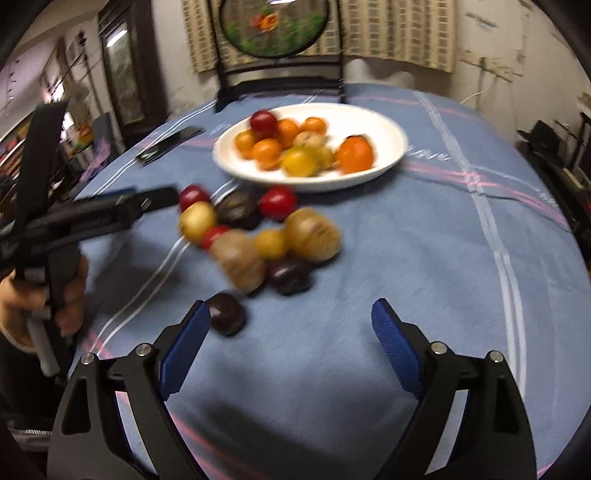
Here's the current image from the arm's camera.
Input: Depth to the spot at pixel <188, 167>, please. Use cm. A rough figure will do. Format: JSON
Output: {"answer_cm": 31}
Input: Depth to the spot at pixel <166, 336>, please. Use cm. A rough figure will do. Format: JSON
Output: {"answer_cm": 7}
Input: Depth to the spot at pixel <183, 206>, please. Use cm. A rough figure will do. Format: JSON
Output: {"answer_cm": 21}
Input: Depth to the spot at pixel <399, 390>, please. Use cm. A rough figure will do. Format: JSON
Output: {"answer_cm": 10}
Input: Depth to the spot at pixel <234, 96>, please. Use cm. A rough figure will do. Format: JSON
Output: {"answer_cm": 58}
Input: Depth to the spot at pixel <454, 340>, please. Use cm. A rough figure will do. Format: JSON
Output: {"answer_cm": 12}
